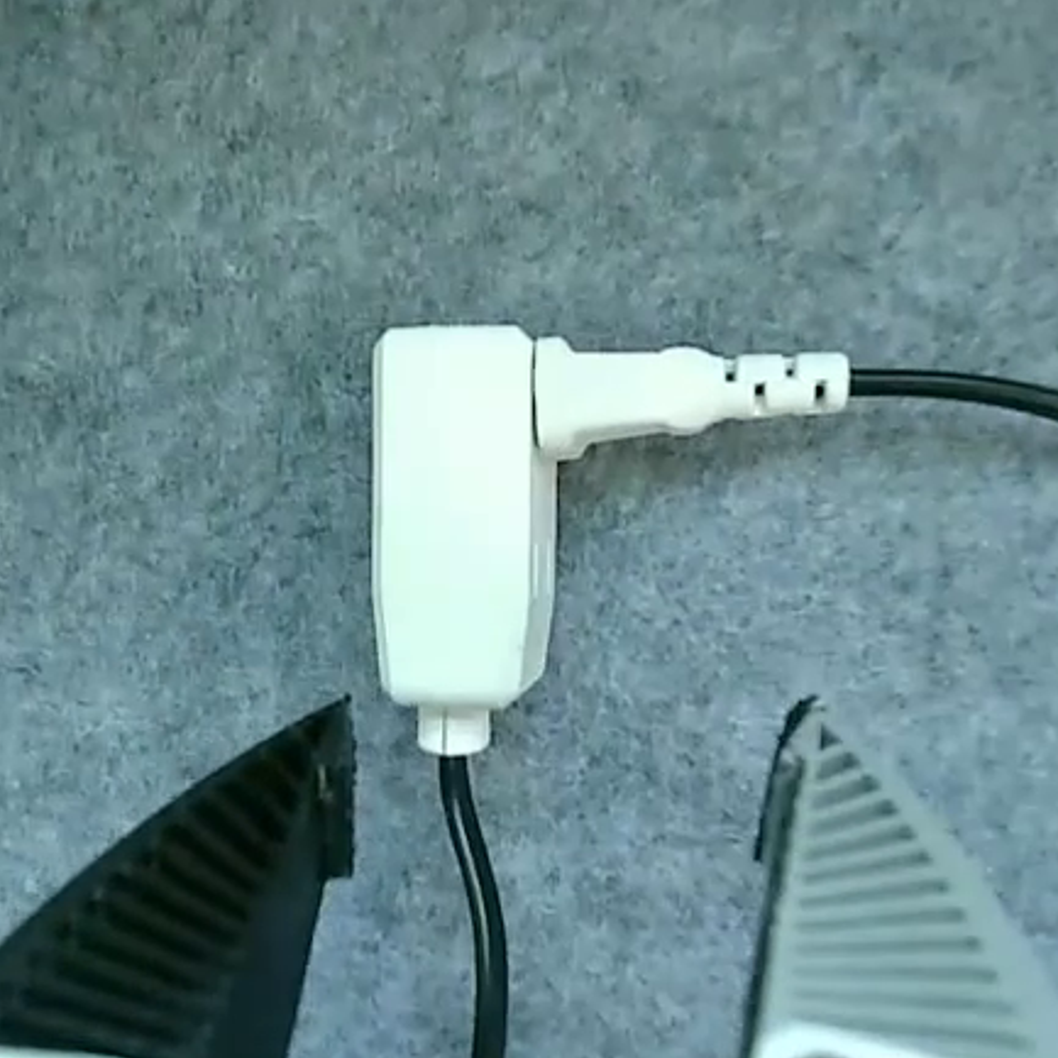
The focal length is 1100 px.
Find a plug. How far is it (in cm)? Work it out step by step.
Pixel: (463, 475)
Endpoints: (461, 754), (466, 328)
Apparent span = sqrt((466 - 461)^2 + (754 - 328)^2) = 426 px
Actual span ≈ 5.4 cm
Distance from the camera = focal length * actual span / apparent span = 1100 * 5.4 / 426 = 13.9 cm
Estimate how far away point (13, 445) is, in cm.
18.9
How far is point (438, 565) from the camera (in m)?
0.140
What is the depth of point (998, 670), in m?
0.145
